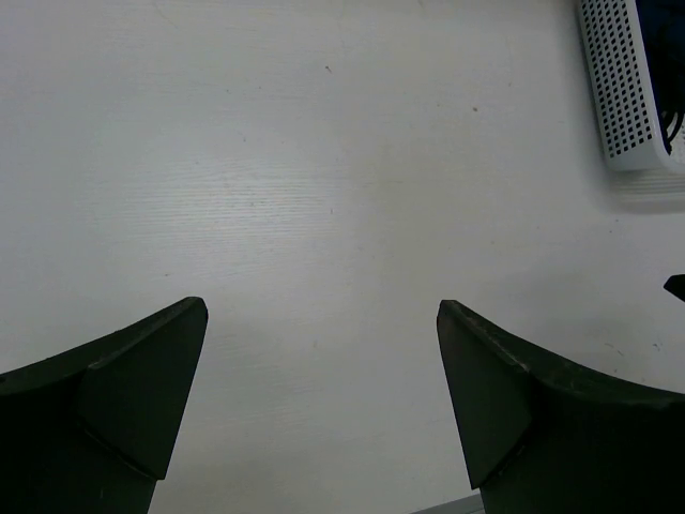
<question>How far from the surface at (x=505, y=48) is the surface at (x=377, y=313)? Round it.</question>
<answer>approx. 42 centimetres</answer>
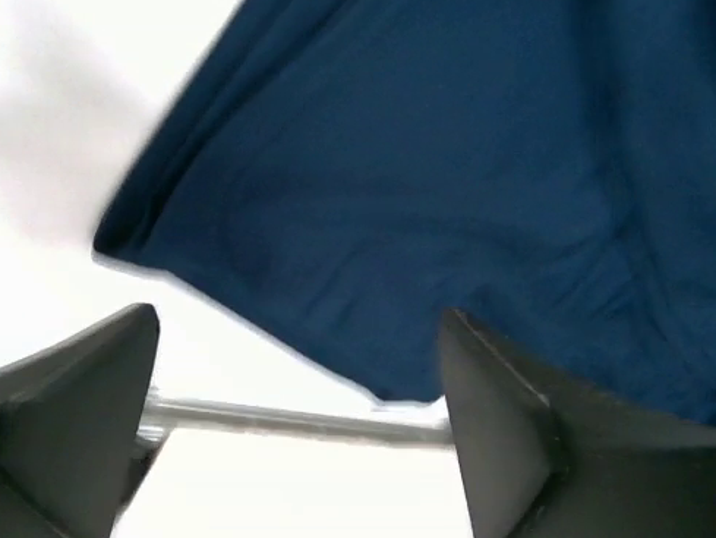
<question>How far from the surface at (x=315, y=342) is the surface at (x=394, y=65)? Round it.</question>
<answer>approx. 16 centimetres</answer>
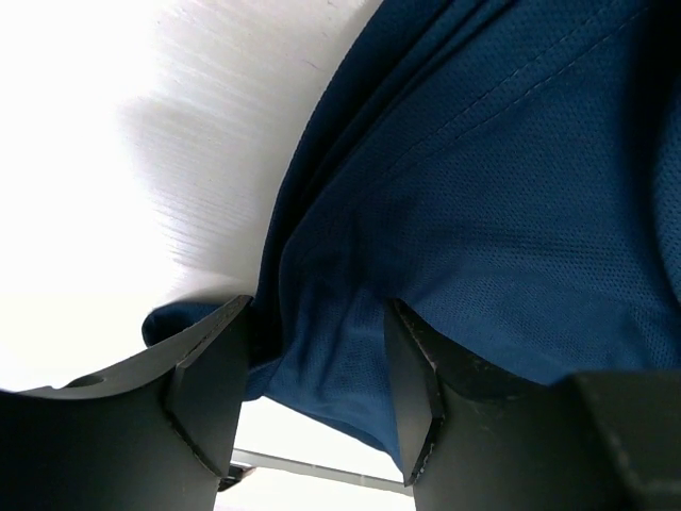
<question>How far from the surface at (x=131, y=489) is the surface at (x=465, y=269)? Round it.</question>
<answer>approx. 11 centimetres</answer>
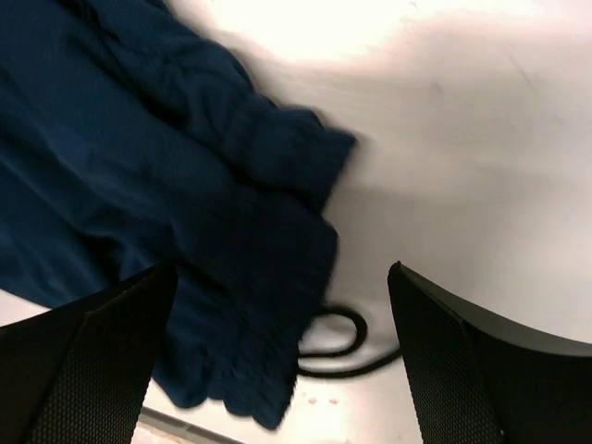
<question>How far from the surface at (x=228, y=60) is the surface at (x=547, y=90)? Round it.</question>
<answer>approx. 11 centimetres</answer>
